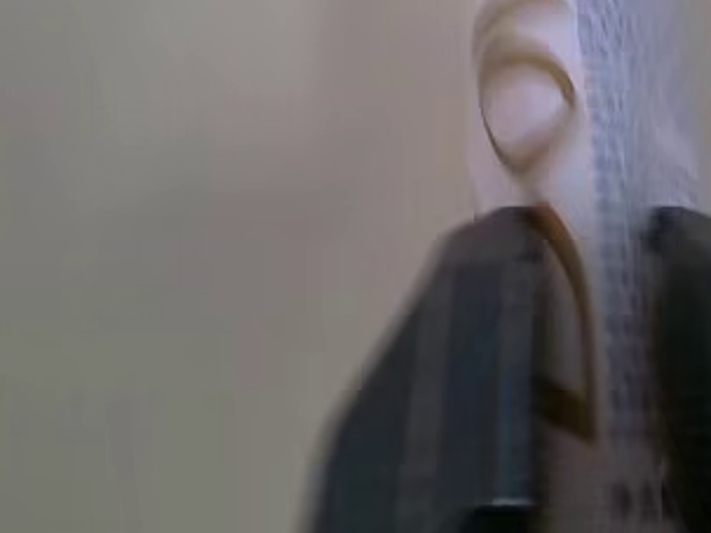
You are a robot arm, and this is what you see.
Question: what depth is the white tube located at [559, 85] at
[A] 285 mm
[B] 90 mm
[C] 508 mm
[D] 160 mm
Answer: [B] 90 mm

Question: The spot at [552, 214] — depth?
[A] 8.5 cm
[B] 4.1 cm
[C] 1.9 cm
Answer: [A] 8.5 cm

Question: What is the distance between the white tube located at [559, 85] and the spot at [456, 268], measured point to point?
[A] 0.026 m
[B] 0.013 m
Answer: [A] 0.026 m

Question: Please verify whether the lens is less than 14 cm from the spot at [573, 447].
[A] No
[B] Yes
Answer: [B] Yes

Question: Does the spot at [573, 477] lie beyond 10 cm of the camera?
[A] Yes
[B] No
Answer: [B] No

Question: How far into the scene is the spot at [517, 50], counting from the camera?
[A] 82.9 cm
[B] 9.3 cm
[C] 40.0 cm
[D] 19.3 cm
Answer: [B] 9.3 cm

